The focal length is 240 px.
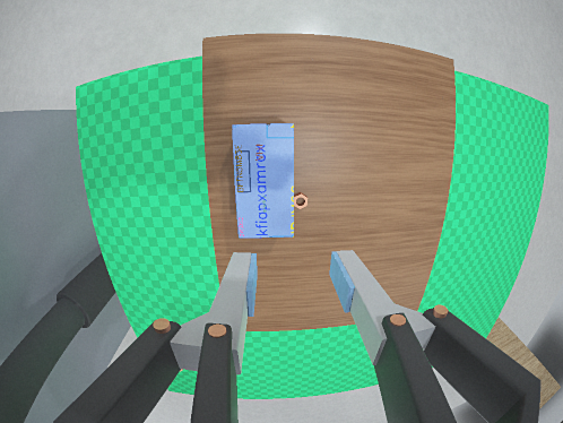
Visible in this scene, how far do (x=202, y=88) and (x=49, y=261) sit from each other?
19.09 inches

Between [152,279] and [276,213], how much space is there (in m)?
0.233

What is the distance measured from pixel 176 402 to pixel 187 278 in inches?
104.40

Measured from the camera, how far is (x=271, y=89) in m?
0.242

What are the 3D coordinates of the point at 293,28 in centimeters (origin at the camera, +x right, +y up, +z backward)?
(6.2, 82.7, -89.2)

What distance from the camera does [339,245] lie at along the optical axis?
311 mm

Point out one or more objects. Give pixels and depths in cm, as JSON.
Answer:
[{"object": "box", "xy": [263, 179], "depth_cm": 21.2}, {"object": "nut", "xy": [303, 204], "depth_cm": 28.1}]

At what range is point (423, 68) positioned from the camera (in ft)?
0.775

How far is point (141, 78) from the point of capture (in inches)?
8.90

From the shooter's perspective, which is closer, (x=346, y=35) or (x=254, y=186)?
(x=254, y=186)

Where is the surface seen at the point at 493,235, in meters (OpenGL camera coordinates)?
(0.393, -0.054, -0.333)

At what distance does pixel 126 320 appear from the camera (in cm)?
61.5

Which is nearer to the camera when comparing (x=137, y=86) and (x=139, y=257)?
(x=137, y=86)

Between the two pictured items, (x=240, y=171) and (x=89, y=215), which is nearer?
(x=240, y=171)

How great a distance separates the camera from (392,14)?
33.99 inches

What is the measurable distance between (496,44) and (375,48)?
5.679 feet

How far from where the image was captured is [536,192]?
31.3cm

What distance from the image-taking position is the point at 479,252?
342 millimetres
